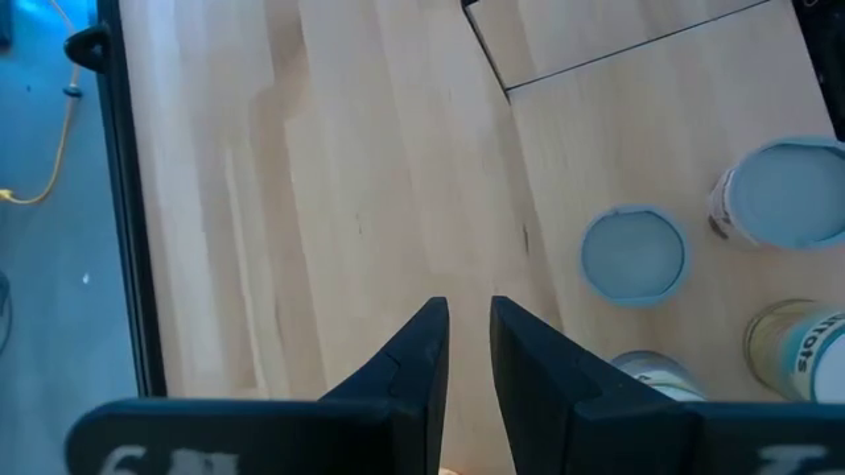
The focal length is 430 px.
I'd like the distance from the camera to the can seen at <794, 347>.

0.232 metres

How far do I need to slide sideways to line up with the can seen at <794, 347>?

right: 0.191 metres

